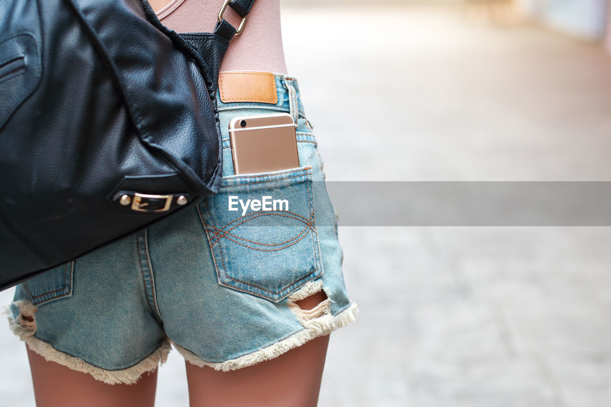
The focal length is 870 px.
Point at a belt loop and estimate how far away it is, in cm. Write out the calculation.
Position in the image: (291, 97)
Endpoints: (286, 75), (296, 122)
Size in pixels = sqrt((296 - 286)^2 + (122 - 75)^2) = 48 px
Physical size: about 5.1 cm
Distance = focal length * physical size / size in pixels = 870 * 5.1 / 48 = 92.4 cm
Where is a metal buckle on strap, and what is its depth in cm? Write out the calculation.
Position in the image: (151, 202)
Endpoints: (131, 203), (171, 202)
Size in pixels = sqrt((171 - 131)^2 + (203 - 202)^2) = 40 px
Physical size: about 3.7 cm
Distance = focal length * physical size / size in pixels = 870 * 3.7 / 40 = 80.5 cm
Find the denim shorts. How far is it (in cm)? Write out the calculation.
Position in the image: (202, 269)
Endpoints: (50, 360), (324, 193)
Size in pixels = sqrt((324 - 50)^2 + (360 - 193)^2) = 321 px
Physical size: about 32.8 cm
Distance = focal length * physical size / size in pixels = 870 * 32.8 / 321 = 88.9 cm
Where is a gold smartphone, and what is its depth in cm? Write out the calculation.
Position in the image: (263, 143)
Endpoints: (231, 145), (296, 141)
Size in pixels = sqrt((296 - 231)^2 + (145 - 141)^2) = 65 px
Physical size: about 6.7 cm
Distance = focal length * physical size / size in pixels = 870 * 6.7 / 65 = 89.7 cm
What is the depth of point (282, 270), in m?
0.878
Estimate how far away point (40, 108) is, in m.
0.761
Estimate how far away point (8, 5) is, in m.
0.766
